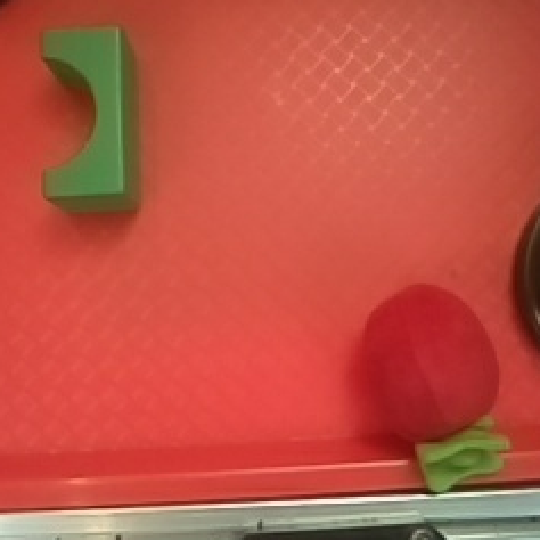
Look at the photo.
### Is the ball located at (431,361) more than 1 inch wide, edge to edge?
yes

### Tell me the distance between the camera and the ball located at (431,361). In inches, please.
Depth: 9.8 inches.

